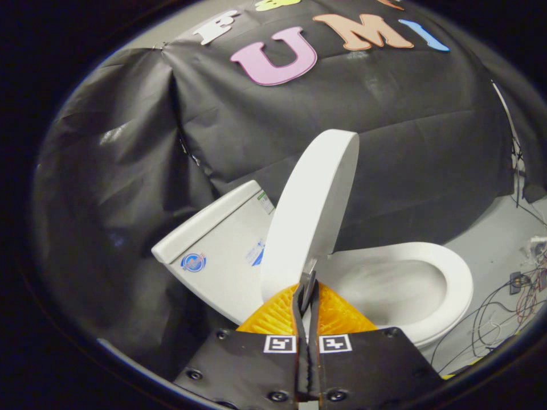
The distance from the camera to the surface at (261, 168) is 63.8 cm.
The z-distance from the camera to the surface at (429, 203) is 48.7 cm.
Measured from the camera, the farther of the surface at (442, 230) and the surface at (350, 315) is the surface at (442, 230).
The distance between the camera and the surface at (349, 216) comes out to 60.0 cm.
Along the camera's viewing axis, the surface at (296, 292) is 11.1 cm out.
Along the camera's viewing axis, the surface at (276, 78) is 49.5 cm out.
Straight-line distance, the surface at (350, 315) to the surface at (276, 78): 70.0 cm.
